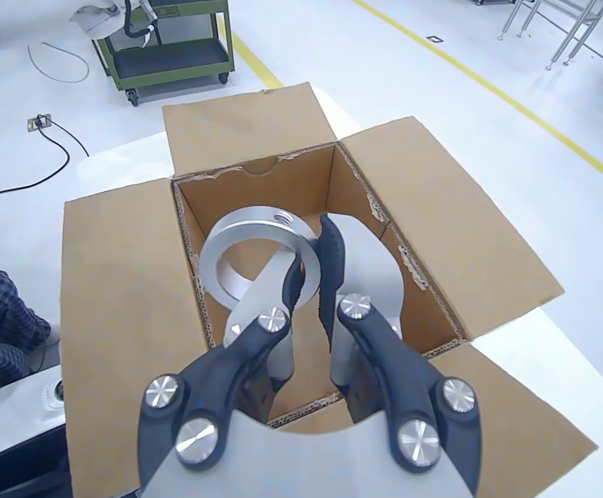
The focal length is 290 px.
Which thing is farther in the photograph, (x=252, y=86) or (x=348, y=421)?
(x=252, y=86)

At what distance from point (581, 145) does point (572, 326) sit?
1345 mm

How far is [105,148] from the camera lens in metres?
1.431

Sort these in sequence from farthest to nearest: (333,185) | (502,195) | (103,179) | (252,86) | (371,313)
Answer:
(252,86), (502,195), (103,179), (333,185), (371,313)

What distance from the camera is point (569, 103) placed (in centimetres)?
192.1

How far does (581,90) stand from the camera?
2028 mm

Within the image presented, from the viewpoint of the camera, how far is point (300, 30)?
231.3 centimetres

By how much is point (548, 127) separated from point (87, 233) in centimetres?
247.9

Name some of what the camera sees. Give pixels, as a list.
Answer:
- silver metal ring (243, 223)

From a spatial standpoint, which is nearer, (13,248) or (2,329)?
(2,329)

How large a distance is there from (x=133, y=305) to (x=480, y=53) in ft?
10.137

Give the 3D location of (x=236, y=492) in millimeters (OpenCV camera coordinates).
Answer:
(-12, 45, 54)

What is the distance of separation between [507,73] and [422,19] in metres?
1.052

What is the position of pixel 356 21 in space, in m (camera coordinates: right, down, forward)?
(0.469, -2.038, 2.477)

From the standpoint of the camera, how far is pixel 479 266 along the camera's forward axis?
303 mm

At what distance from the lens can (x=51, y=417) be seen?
576 millimetres

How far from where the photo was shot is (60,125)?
150.3 cm

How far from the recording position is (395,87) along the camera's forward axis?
76.34 inches
